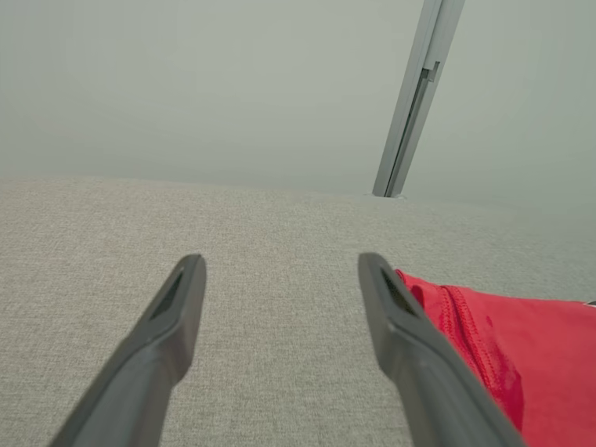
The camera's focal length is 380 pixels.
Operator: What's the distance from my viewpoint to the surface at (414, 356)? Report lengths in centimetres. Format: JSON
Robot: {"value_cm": 7.2}
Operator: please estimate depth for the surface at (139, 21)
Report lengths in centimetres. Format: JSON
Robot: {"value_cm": 60.4}
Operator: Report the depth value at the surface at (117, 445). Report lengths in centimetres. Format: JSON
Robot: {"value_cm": 5.6}
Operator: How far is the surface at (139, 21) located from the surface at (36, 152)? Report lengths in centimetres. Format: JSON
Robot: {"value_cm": 30.3}
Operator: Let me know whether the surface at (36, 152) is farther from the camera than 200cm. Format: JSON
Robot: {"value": false}
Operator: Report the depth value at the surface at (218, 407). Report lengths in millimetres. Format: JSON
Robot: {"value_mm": 199}
